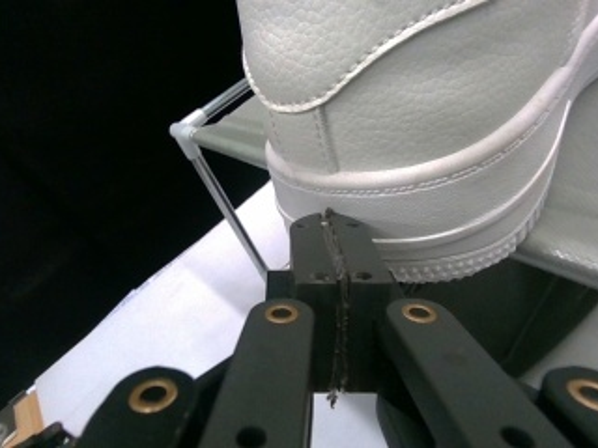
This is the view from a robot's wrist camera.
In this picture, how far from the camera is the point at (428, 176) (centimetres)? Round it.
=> 10 cm.
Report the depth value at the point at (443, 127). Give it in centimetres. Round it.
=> 9 cm.
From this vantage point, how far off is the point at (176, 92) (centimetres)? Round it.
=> 117 cm.
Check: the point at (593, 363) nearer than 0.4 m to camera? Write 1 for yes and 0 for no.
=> 1
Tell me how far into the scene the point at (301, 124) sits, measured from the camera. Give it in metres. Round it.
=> 0.11 m.
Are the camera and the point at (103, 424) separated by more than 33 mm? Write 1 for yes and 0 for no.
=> 1
